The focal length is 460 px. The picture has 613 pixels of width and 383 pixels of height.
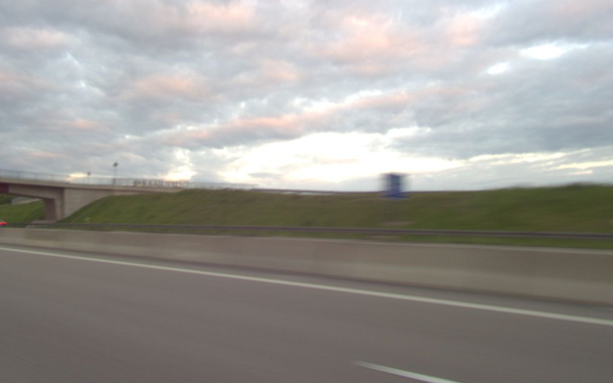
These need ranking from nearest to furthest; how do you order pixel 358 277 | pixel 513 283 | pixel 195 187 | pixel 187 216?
pixel 513 283 < pixel 358 277 < pixel 187 216 < pixel 195 187

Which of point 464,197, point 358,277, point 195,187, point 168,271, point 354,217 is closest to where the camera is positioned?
point 358,277

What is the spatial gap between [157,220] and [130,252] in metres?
38.7

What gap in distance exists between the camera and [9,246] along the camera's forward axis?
21.9 metres

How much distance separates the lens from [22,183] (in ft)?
203

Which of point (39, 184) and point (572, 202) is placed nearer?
point (572, 202)

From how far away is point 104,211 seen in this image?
2484 inches

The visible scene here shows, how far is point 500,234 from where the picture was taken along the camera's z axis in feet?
84.5

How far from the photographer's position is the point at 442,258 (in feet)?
30.4

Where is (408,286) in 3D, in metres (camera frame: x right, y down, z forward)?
(2.01, 1.85, 9.40)

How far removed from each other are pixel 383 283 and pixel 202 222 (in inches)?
1557

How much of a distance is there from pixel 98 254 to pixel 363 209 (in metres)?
25.0

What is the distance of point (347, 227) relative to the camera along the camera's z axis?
36373 mm

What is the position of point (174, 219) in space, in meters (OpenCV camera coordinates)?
(-14.98, 3.03, 51.08)

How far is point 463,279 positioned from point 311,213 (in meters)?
31.7

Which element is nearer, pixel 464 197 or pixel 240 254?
pixel 240 254

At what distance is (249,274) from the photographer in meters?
11.1

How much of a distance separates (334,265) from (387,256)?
1324 millimetres

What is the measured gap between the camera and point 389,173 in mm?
32889

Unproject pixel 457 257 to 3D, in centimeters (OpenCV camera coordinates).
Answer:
(284, 122, 907)

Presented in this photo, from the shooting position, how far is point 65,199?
67.2 metres

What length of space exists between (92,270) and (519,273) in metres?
10.3
